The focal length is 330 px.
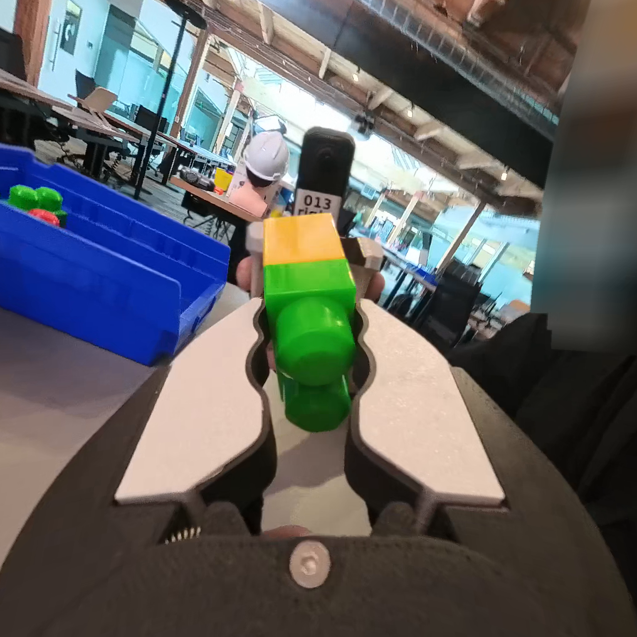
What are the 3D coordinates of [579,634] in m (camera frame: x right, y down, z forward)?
(0.035, 0.043, 0.044)

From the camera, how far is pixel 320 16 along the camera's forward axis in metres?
3.543

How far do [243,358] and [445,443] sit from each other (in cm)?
5.6

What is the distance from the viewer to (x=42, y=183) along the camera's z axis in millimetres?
442

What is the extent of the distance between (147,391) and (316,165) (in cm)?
24.7

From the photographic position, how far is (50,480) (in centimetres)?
19.7

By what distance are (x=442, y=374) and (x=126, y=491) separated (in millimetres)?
77

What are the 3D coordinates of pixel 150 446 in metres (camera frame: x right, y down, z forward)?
(-0.035, 0.027, 0.068)

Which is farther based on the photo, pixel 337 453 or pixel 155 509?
pixel 337 453

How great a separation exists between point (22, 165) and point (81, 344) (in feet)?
0.954

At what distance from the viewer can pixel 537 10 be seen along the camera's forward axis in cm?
313.5

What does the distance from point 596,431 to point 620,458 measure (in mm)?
27

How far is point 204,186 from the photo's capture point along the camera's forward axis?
1.609 m

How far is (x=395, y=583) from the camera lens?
0.149ft

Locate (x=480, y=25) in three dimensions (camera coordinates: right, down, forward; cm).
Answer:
(158.6, -286.5, 346.4)

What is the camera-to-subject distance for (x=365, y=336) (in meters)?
0.104

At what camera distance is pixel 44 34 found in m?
3.297

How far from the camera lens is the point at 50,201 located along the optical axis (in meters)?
0.399

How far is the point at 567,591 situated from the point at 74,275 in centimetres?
35.5
